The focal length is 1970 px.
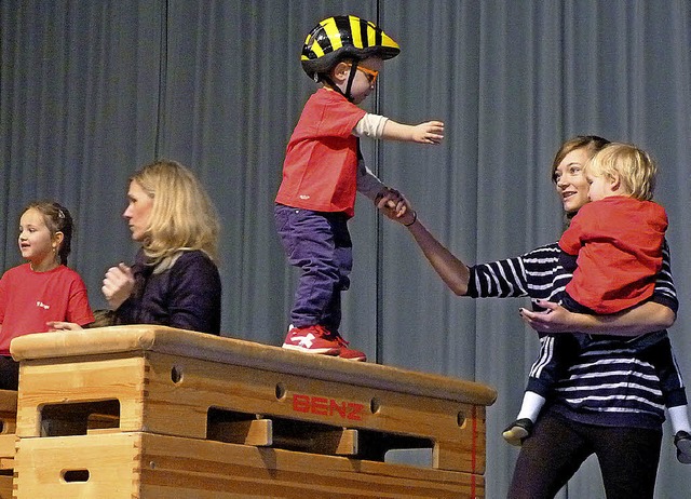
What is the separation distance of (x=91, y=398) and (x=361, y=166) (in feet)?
4.75

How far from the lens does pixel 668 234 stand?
669 centimetres

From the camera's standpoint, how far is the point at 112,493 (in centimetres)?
364

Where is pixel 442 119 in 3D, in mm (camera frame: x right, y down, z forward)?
(377, -507, 7672)

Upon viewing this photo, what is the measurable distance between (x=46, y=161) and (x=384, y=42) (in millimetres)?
5145

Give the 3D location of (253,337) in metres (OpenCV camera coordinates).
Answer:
(-0.39, 0.37, 8.38)

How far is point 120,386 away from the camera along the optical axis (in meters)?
3.72

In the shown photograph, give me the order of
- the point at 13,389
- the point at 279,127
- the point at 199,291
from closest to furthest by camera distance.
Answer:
the point at 199,291, the point at 13,389, the point at 279,127

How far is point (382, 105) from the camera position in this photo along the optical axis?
793cm

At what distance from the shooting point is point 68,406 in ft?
13.8

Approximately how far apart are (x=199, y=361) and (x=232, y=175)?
489 centimetres

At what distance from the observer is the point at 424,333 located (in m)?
7.55

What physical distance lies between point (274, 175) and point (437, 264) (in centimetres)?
350

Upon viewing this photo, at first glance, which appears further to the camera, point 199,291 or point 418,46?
point 418,46

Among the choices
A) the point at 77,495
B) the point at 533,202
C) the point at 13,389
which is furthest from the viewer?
the point at 533,202

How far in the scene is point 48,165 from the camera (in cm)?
982

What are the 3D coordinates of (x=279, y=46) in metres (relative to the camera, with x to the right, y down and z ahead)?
(-0.29, -0.89, 8.63)

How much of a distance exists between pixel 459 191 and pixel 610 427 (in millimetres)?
3267

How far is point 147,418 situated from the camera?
366 centimetres

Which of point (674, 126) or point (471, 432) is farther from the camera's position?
point (674, 126)

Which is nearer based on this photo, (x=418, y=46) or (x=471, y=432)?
(x=471, y=432)

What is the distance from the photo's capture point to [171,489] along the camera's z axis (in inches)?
146

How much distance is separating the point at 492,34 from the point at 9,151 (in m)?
3.42
